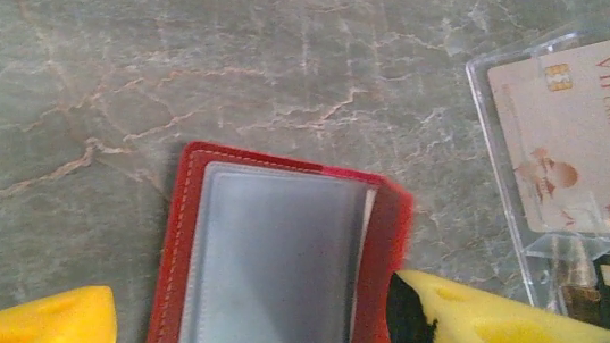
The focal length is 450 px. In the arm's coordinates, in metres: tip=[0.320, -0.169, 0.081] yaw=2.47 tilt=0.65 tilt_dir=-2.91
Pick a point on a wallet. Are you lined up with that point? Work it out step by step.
Wallet: pixel (284, 251)
Spot straight below the gripper: (167, 238)
Gap right in the picture ≈ 0.044 m
Gap up in the picture ≈ -0.007 m
Picture right, in the arm's axes = (cos(yaw), sin(yaw)) = (cos(2.47), sin(2.47)) = (-0.783, 0.622)
Picture up, in the arm's axes = (-sin(yaw), cos(yaw)) = (-0.622, -0.783)
Move = gap right × picture right + gap up × picture up = 0.044 × (-0.783, 0.622) + (-0.007) × (-0.622, -0.783) = (-0.030, 0.033) m
Goal = tip + move = (0.320, -0.169) + (-0.030, 0.033) = (0.290, -0.136) m
Length of the move = √((-0.030)² + 0.033²) = 0.045 m
Lined up (within 0.02 m)? 0.045 ≥ 0.02, so no
